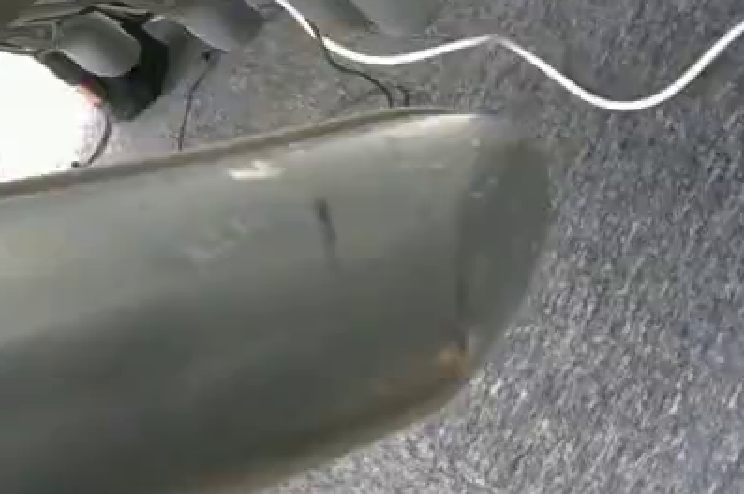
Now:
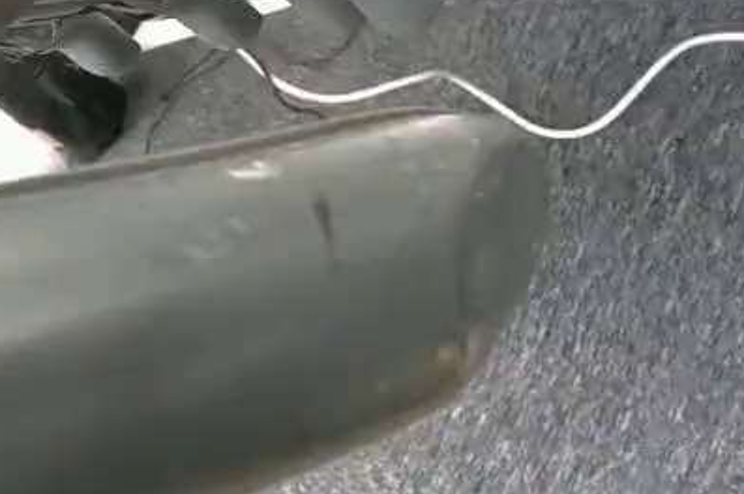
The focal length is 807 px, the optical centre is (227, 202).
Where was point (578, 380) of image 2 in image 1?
[625, 361]
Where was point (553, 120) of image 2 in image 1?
[612, 91]
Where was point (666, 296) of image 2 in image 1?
[724, 278]
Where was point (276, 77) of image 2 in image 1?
[325, 37]
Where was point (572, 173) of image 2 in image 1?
[630, 147]
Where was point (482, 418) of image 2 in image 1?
[522, 394]
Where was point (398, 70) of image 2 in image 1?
[450, 33]
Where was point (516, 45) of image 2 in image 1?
[576, 12]
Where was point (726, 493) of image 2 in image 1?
out of view
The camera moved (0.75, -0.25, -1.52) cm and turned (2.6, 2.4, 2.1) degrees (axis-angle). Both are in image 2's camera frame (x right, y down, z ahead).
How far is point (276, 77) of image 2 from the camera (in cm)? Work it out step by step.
In image 1: (325, 37)
Lens distortion: small
With the camera's turn undone = (325, 37) rotated by (-2.6, -2.4, -2.1) degrees = (285, 73)
Parallax in x = 285 - 276 = 9 px, too small to triangulate
Depth ≈ 112.9 cm
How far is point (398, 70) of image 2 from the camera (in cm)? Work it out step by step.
In image 1: (450, 33)
Lens distortion: small
With the camera's turn undone = (450, 33) rotated by (-2.6, -2.4, -2.1) degrees = (407, 65)
Parallax in x = 407 - 398 = 9 px, too small to triangulate
Depth ≈ 96.4 cm
